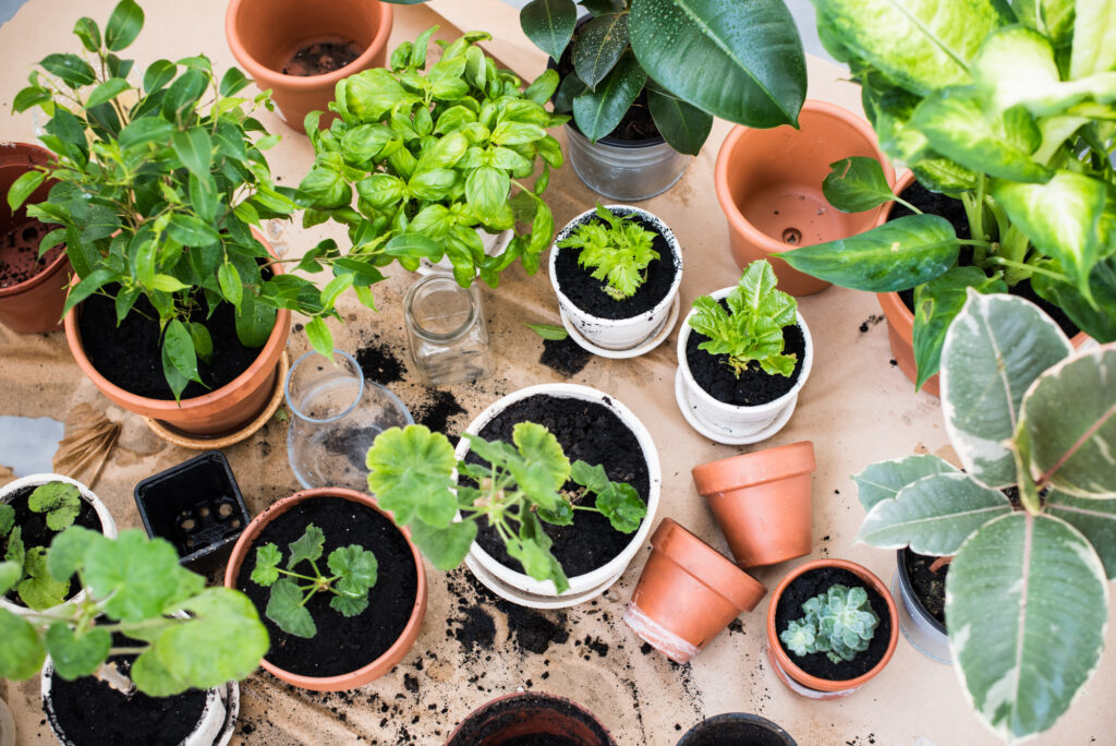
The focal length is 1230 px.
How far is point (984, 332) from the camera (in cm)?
66.0
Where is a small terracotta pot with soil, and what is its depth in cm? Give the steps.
Location: (338, 633)
Endpoints: (310, 490), (365, 684)
Span in pixels = √((365 - 310)² + (684 - 490)²) = 202 px
True span ≈ 13.7 cm
Distance from the camera = focal length × true span / span in pixels = 1230 × 13.7 / 202 = 83.4 cm
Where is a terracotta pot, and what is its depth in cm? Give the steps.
Location: (205, 406)
Endpoints: (98, 387), (275, 378)
Span in pixels = √((275 - 98)² + (387 - 378)²) = 177 px
True span ≈ 12.1 cm
Distance from the camera = focal length × true span / span in pixels = 1230 × 12.1 / 177 = 84.1 cm
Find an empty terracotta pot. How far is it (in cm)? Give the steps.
Location: (790, 189)
Endpoints: (743, 267), (839, 108)
Span in pixels = √((839 - 743)² + (267 - 108)²) = 186 px
True span ≈ 14.2 cm
Distance from the camera = focal length × true span / span in pixels = 1230 × 14.2 / 186 = 93.9 cm
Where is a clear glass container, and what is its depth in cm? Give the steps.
Location: (336, 420)
Endpoints: (334, 485), (338, 350)
Span in pixels = √((338 - 334)² + (485 - 350)²) = 135 px
True span ≈ 10.2 cm
Distance from the camera = focal length × true span / span in pixels = 1230 × 10.2 / 135 = 92.9 cm
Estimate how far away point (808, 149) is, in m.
0.945
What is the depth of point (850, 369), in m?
0.948
